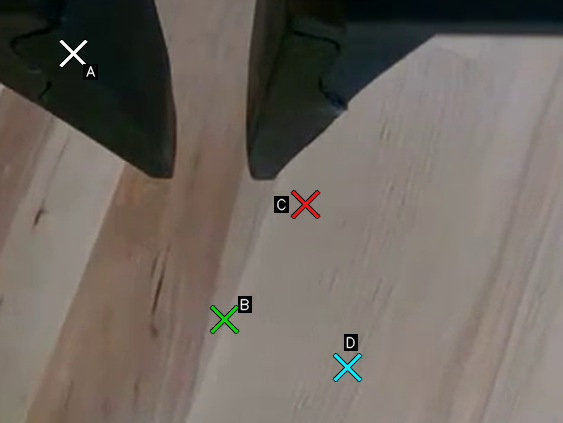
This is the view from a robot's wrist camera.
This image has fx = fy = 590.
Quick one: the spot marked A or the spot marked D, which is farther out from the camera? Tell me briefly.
The spot marked D is further.
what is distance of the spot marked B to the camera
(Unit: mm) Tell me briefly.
173 mm or so.
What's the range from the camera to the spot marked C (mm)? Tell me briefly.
The depth is 178 mm.
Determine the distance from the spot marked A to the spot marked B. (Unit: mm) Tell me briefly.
Roughly 120 mm.
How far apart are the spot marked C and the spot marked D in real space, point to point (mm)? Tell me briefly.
About 49 mm apart.
